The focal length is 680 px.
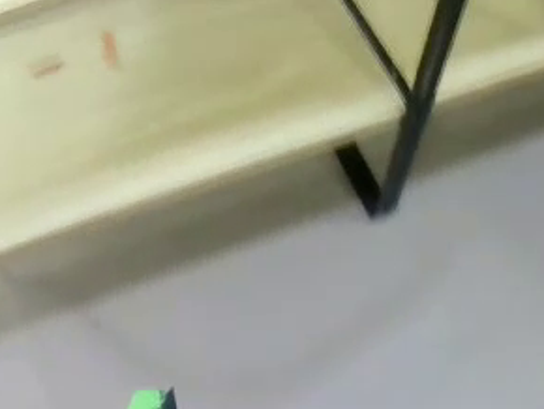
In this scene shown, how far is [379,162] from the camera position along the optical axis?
0.636m

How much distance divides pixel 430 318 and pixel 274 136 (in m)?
0.224

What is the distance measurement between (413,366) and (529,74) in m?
0.256

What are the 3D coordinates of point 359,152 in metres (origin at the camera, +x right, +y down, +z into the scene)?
(0.082, -0.049, 0.639)

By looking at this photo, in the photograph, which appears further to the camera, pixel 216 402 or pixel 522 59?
pixel 216 402

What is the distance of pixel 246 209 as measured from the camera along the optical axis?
611mm

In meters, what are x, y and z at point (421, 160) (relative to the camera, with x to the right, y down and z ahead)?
(0.142, -0.043, 0.639)

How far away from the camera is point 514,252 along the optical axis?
0.596 m

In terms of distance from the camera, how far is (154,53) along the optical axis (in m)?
0.492

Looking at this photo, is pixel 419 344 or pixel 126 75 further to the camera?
pixel 419 344

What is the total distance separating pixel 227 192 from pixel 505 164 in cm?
27.1

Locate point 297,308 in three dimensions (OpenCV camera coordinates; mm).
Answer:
(21, 88, 569)

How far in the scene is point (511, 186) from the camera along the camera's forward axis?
2.060 ft

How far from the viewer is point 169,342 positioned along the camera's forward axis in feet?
1.817

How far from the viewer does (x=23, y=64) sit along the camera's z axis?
485 mm

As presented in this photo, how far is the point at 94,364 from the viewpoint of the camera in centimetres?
54.3

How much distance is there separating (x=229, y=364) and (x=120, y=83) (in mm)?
239

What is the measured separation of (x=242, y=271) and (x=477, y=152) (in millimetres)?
258

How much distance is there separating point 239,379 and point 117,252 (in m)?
0.156

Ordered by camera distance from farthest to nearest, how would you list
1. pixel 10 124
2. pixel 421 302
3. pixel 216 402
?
pixel 421 302
pixel 216 402
pixel 10 124

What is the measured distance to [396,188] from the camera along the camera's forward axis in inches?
22.40

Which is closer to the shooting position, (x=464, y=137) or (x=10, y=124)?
(x=10, y=124)

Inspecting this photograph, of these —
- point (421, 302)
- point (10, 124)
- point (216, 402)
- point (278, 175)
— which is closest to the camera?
point (10, 124)
